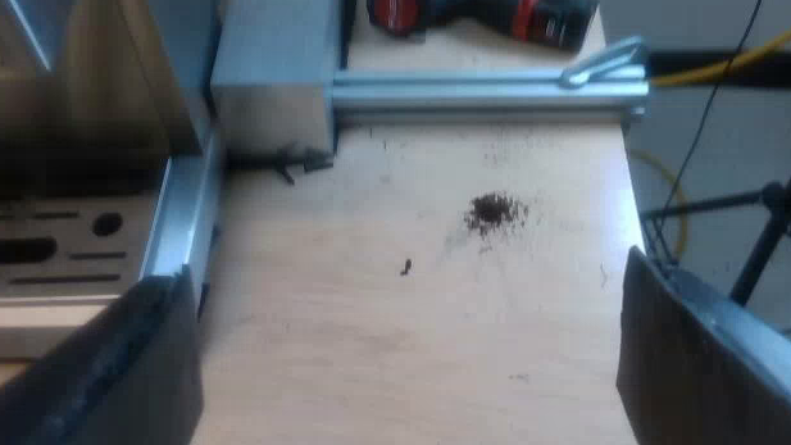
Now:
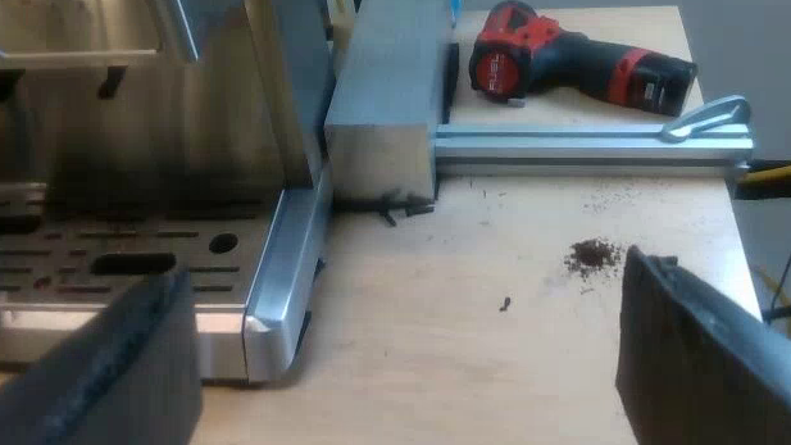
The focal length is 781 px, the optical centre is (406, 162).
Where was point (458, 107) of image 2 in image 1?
[357, 42]
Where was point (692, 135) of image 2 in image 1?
[590, 80]
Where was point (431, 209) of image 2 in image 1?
[330, 164]
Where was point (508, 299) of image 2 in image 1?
[409, 261]
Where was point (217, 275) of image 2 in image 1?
[103, 261]
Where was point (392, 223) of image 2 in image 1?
[290, 181]
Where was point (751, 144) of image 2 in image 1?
[647, 89]
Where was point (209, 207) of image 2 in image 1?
[88, 180]
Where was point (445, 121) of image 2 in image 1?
[343, 63]
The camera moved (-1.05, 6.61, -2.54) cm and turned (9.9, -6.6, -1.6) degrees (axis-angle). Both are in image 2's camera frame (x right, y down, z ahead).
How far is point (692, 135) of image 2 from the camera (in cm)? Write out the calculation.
Match in image 1: (590, 80)
Lens distortion: small
Without the rotation = (590, 80) rotated by (-9.9, 6.6, 1.6) degrees = (688, 222)
Parallax in y = 222 − 135 = 87 px
Pixels from centre = 222 − 162 = 60 px
Depth = (focal length × move down − pixels from centre × move ahead) ÷ parallax = (781 × 6.61 − 60 × (-2.54)) ÷ 87 = (5162.41 − (-152.4)) ÷ 87 = 5314.81 ÷ 87 = 61.1 cm
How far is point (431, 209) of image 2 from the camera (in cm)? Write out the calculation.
Match in image 1: (330, 164)
Lens distortion: small
Without the rotation = (330, 164) rotated by (-9.9, 6.6, 1.6) degrees = (418, 299)
Parallax in y = 299 − 209 = 90 px
Pixels from centre = 299 − 162 = 137 px
Depth = (focal length × move down − pixels from centre × move ahead) ÷ parallax = (781 × 6.61 − 137 × (-2.54)) ÷ 90 = (5162.41 − (-347.98)) ÷ 90 = 5510.39 ÷ 90 = 61.2 cm
